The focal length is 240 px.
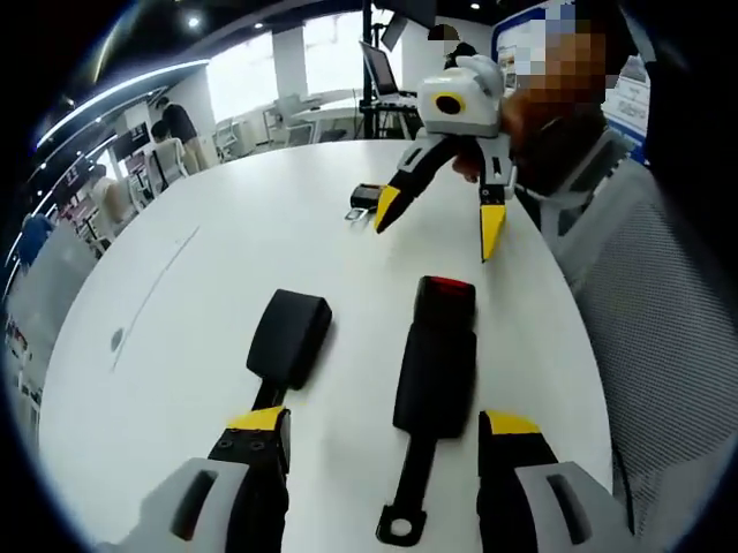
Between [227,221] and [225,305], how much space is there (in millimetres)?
199

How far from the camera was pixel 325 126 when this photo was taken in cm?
181.5

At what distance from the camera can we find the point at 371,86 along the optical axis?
64.9 centimetres

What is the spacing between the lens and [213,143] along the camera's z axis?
2292mm

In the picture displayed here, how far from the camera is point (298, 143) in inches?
66.97

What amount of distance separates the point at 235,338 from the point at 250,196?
321 millimetres

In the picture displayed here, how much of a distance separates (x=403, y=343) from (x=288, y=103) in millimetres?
2382

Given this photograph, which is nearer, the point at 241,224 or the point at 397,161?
the point at 241,224

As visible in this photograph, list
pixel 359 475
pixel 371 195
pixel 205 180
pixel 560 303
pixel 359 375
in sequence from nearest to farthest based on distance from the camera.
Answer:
pixel 359 475, pixel 359 375, pixel 560 303, pixel 371 195, pixel 205 180

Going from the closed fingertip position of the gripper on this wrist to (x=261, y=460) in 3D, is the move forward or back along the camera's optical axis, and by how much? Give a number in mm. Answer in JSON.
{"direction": "back", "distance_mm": 55}

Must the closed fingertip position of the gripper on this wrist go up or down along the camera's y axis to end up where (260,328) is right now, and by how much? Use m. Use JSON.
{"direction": "up", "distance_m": 0.032}

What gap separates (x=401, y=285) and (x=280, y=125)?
391.5 centimetres

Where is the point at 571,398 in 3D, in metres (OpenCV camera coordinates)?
(0.161, 0.087, 0.144)

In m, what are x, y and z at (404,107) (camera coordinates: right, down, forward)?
(0.074, -0.568, 0.576)

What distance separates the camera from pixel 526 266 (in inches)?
9.49

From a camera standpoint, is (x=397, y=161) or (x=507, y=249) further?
(x=397, y=161)

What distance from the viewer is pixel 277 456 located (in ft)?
0.213

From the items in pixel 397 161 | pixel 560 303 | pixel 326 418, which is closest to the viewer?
pixel 326 418

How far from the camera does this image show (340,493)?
11.8 centimetres

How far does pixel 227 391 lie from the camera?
164mm

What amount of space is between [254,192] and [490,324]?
1.494 feet

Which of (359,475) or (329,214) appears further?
(329,214)

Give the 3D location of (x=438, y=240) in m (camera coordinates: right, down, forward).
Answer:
(0.068, -0.063, 0.271)

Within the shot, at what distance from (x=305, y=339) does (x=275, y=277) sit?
0.361 ft

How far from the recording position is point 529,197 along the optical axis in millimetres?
632

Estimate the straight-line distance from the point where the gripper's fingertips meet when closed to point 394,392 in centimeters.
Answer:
5.2

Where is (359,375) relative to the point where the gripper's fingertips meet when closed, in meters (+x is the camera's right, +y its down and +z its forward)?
(-0.019, 0.001, 0.059)
